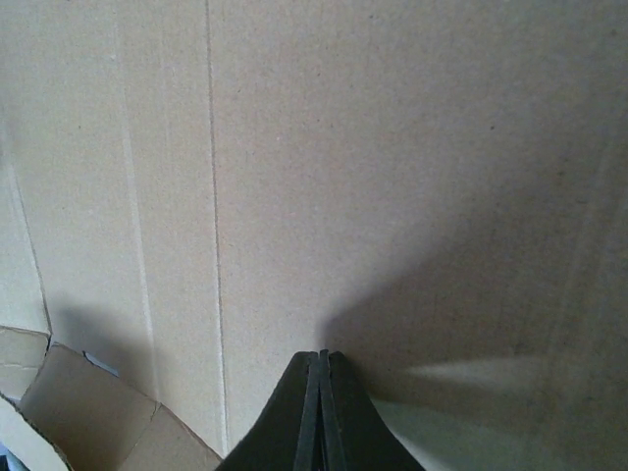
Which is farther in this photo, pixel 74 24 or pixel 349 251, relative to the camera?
pixel 74 24

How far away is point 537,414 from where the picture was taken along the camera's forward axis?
0.219ft

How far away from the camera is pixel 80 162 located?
0.16 m

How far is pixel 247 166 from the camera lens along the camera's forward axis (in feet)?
0.32

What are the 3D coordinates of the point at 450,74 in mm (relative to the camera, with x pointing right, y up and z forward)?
(23, 26, 62)

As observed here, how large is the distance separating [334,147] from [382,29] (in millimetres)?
23

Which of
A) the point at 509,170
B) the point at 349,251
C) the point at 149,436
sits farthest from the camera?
the point at 149,436

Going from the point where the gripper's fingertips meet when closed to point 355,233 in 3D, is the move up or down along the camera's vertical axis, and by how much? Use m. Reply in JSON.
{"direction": "up", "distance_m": 0.035}

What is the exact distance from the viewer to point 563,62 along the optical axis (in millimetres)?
53

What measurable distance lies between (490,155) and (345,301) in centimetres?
4.4

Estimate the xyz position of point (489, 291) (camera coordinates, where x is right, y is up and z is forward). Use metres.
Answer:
(0.031, -0.010, 0.067)

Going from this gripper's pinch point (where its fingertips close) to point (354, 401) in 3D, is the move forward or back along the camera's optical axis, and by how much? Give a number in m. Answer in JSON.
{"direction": "back", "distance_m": 0.029}

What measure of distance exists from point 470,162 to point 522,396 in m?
0.04

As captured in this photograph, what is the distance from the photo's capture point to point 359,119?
75 millimetres

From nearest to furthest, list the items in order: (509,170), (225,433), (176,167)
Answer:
(509,170)
(176,167)
(225,433)

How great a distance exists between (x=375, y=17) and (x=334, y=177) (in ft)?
0.10

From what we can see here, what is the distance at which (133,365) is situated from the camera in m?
0.18

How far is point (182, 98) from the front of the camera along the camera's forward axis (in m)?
0.11

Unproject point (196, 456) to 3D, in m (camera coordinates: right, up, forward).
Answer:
(-0.046, -0.087, 0.150)

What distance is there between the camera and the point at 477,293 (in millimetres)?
68

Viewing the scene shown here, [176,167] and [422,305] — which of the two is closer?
[422,305]

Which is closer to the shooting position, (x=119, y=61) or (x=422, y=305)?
(x=422, y=305)

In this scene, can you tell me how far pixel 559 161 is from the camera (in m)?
0.06

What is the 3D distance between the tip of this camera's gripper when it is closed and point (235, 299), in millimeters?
35

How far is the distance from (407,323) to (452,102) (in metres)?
0.04

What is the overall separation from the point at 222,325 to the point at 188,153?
5.5 cm

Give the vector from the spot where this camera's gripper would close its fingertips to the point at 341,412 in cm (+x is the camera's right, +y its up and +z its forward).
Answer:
(0.3, 0.5, -3.3)
